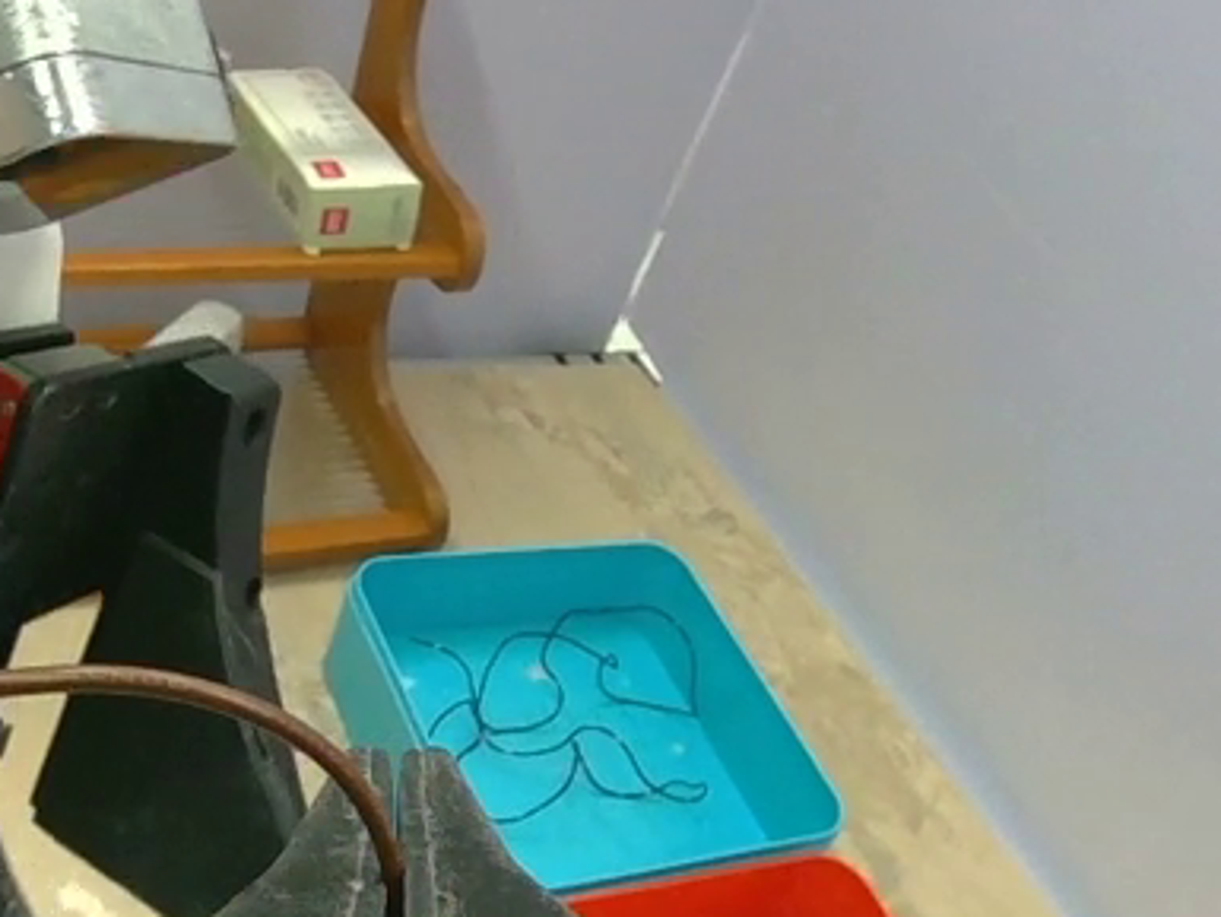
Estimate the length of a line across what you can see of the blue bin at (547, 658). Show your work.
Real span ≈ 20.4 cm
Edge pixels: (347, 731), (780, 706)
Span in the image = √((780 − 347)² + (731 − 706)²) = 434 px
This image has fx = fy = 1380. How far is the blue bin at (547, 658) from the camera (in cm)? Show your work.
Distance = focal length × real span / span in the image = 1380 × 20.4 / 434 = 64.9 cm
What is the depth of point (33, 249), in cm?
20.9
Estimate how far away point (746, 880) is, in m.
0.574
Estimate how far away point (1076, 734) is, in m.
0.664
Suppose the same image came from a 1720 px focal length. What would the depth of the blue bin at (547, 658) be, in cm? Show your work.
Distance = focal length × real span / span in the image = 1720 × 20.4 / 434 = 80.8 cm
